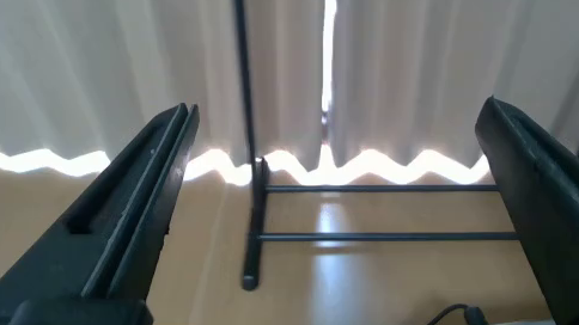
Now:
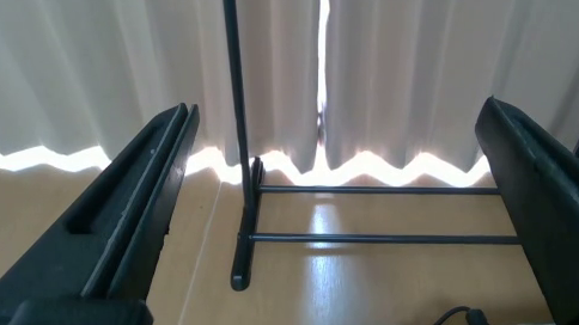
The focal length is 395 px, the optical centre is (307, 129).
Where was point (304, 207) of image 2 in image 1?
[311, 206]
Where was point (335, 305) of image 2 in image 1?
[344, 304]
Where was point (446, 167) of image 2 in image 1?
[451, 164]
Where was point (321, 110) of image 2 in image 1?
[326, 109]
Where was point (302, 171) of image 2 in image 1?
[307, 169]
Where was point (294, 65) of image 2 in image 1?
[300, 65]
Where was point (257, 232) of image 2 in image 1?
[265, 232]
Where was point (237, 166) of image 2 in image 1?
[243, 166]
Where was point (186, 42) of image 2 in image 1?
[191, 43]
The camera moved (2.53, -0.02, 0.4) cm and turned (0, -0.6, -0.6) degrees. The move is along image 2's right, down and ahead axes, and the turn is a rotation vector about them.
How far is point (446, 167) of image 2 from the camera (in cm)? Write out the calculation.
In image 1: (451, 164)
Lens distortion: small
With the camera's turn undone = (451, 164) rotated by (0, 0.6, 0.6) degrees = (455, 166)
Shift in x = 455 - 446 = 9 px, too small to triangulate
Depth: about 112.5 cm
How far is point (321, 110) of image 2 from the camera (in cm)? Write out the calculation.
In image 1: (326, 109)
Lens distortion: small
With the camera's turn undone = (326, 109) rotated by (0, 0.6, 0.6) degrees = (330, 109)
Shift in x = 330 - 321 = 9 px, too small to triangulate
Depth: about 102.9 cm
